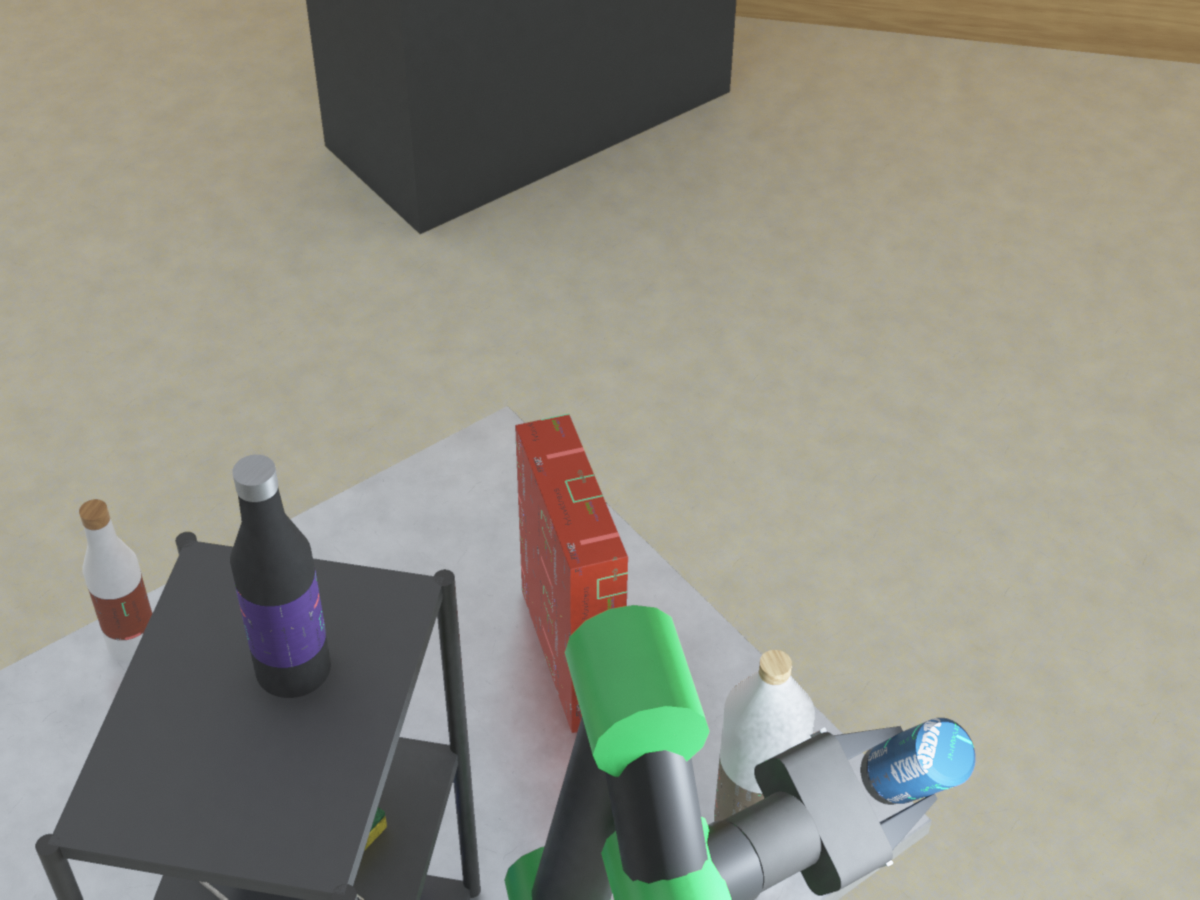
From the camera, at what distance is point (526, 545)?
2015mm

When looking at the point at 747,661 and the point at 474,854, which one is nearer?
the point at 474,854

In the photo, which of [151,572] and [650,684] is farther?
[151,572]

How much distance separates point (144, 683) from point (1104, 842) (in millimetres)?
1782

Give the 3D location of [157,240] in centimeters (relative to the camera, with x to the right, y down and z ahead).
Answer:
(-92.0, -43.5, 368.3)

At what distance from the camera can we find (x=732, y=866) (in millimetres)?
1476

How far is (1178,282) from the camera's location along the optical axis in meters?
3.611

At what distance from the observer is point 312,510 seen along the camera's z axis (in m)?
2.212

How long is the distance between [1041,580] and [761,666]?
5.025ft

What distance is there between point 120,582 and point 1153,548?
74.94 inches

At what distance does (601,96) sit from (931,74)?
2.751ft

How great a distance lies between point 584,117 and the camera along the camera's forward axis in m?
3.796

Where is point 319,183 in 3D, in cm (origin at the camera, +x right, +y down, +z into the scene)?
(-60.4, -57.4, 381.8)

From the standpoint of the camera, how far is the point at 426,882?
1836 millimetres

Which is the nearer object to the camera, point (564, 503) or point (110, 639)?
point (564, 503)

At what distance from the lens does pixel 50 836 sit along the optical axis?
4.283 ft

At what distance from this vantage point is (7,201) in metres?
3.769
